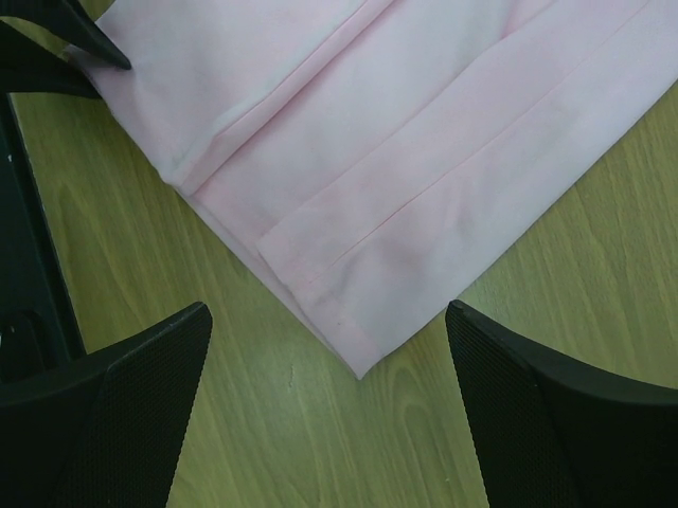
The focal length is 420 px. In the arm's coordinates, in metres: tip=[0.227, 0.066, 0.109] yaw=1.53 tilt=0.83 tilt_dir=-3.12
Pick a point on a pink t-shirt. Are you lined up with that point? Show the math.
Pink t-shirt: at (368, 147)
Where the gripper would land, going straight down: (341, 282)
Gap right in the image: about 0.016 m
Gap up in the image: about 0.078 m
Image right, in the arm's axes = (cos(yaw), sin(yaw)) = (cos(1.53), sin(1.53)) = (0.041, 0.999)
Image up, in the arm's axes = (-sin(yaw), cos(yaw)) = (-0.999, 0.041)
Move = gap right * image right + gap up * image up = 0.016 * (0.041, 0.999) + 0.078 * (-0.999, 0.041) = (-0.077, 0.019) m
New position = tip + move = (0.227, 0.066) + (-0.077, 0.019) = (0.150, 0.085) m
Length of the move = sqrt((-0.077)^2 + 0.019^2) = 0.079 m
Lined up (within 0.02 m)? 0.079 >= 0.02, so no
